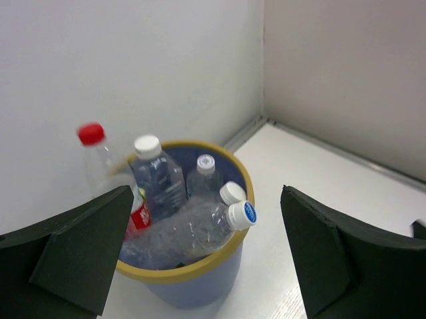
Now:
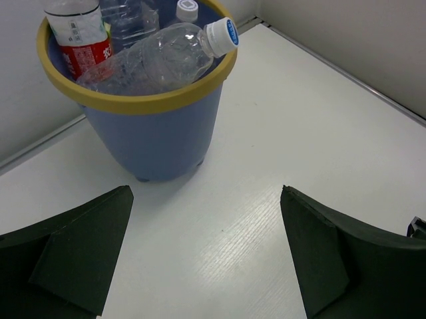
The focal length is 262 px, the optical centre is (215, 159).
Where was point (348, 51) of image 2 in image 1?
[353, 137]
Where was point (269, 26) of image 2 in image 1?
[274, 123]
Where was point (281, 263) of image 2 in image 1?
out of view
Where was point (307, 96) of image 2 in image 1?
[323, 190]
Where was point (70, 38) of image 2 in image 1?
hidden
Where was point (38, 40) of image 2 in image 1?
hidden
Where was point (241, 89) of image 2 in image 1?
[260, 193]
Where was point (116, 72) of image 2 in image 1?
[155, 245]
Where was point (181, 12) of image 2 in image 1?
[201, 169]
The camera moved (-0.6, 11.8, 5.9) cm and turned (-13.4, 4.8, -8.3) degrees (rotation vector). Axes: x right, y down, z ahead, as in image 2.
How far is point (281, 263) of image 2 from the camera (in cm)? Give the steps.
Same point in image 1: out of view, so can't triangulate
Estimated depth ≈ 46.6 cm
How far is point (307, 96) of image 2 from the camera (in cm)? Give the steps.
Same point in image 1: (323, 190)
Lens distortion: small
Corrected for the turn = (323, 190) rotated by (13.4, -4.8, 8.3) degrees = (297, 142)
Parallax in y = 142 − 96 = 46 px
Pixels from centre = 142 − 159 = -17 px
Depth = (focal length × move down − pixels from centre × move ahead) / parallax = (262 × 11.8 − (-17) × 5.9) / 46 = (3091.6 − (-100.3)) / 46 = 3191.9 / 46 = 69.4 cm
